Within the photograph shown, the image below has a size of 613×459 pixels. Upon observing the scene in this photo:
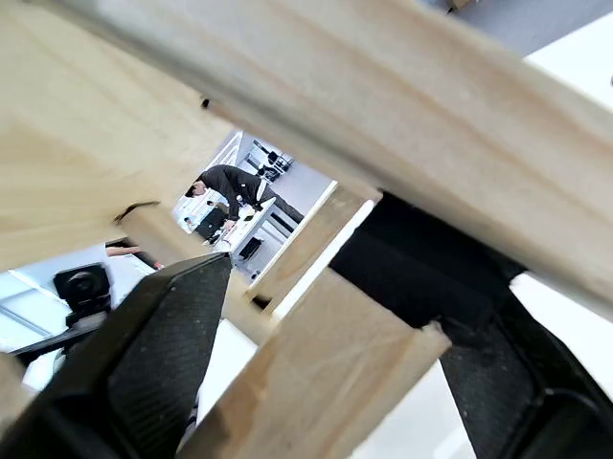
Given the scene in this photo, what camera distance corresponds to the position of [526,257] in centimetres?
5.2

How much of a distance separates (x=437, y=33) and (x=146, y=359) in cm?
8.0

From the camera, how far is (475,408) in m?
0.069

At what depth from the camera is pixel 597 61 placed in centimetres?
27.9

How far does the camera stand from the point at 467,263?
54 millimetres

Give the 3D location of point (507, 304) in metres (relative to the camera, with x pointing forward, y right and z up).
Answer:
(0.065, 0.042, -0.014)

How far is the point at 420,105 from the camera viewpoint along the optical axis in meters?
0.051

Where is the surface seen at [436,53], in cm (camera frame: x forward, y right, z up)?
(5.0, 2.0, 3.3)

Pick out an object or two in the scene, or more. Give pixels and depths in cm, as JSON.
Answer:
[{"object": "side crossbar", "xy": [326, 383], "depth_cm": 6.1}]

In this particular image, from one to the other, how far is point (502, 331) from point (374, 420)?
3.3cm

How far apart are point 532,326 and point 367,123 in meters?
0.055

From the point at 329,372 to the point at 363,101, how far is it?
53mm

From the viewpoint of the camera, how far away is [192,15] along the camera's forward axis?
4.9cm

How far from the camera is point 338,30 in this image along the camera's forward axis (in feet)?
0.157

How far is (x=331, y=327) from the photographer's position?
0.061 meters

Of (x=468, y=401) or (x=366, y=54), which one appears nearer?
(x=366, y=54)

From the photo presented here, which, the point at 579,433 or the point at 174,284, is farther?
the point at 174,284
